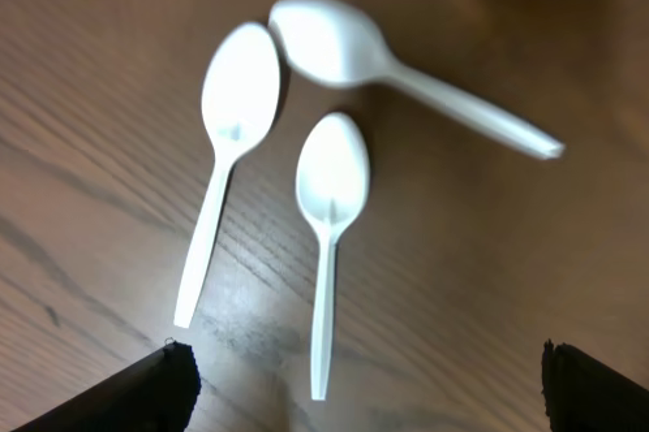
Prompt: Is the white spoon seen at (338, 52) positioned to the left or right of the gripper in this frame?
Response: left

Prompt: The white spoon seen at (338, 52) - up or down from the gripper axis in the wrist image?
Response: up

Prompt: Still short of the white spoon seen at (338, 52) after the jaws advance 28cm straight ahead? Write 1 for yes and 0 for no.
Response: 0

